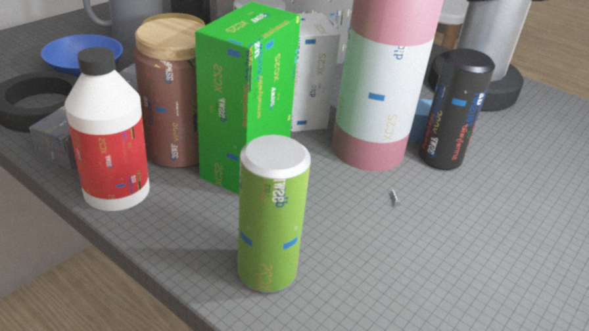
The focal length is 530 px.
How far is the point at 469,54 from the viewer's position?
57.0 cm

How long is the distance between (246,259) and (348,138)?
21.7 centimetres

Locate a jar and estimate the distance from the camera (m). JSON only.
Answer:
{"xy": [168, 90], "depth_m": 0.524}

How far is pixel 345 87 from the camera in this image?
1.902ft

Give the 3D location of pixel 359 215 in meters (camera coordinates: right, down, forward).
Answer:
(0.067, 0.052, 0.551)

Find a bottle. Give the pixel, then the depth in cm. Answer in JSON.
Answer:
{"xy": [107, 133], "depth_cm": 47.4}

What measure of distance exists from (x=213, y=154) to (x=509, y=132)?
40.2cm

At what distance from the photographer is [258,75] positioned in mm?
489

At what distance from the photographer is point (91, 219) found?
0.516m

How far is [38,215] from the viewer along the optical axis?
1.161 m

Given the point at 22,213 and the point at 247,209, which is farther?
the point at 22,213

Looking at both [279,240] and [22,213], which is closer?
[279,240]

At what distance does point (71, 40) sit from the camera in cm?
75.9

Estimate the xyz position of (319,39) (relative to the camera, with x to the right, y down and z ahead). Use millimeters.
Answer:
(28, -141, 597)

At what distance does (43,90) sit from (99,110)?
27.5cm

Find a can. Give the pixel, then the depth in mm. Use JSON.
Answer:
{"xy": [271, 211], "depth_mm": 401}

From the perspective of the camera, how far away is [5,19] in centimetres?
92.1

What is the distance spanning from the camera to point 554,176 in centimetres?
63.4

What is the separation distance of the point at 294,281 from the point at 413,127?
278mm
